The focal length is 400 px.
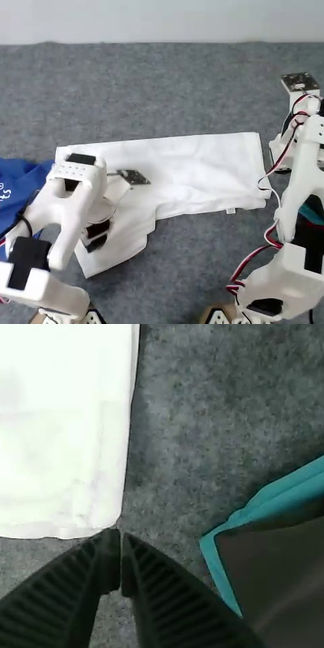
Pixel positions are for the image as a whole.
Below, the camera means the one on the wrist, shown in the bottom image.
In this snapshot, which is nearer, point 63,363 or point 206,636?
point 206,636

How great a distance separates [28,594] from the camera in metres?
0.097

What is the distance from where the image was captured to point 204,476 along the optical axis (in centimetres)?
19.7

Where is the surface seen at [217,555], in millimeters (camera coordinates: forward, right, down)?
(185, 25, 32)

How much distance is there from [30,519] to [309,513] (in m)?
0.131

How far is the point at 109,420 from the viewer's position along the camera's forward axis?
0.184 m

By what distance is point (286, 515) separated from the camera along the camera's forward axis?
0.172 meters

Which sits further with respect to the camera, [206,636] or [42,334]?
[42,334]

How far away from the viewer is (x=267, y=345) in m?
0.176

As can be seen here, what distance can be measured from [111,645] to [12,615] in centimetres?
15.5

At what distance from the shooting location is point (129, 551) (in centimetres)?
12.1

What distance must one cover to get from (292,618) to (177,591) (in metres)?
0.086

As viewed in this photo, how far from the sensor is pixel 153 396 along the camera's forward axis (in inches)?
7.13

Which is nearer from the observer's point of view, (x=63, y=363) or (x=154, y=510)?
(x=63, y=363)

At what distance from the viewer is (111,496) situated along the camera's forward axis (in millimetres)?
196

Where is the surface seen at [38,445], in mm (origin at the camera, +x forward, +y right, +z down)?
(187, -58, -19)

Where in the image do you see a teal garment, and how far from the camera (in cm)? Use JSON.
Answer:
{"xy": [318, 485], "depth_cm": 17.3}

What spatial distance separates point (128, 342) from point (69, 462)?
0.062 metres
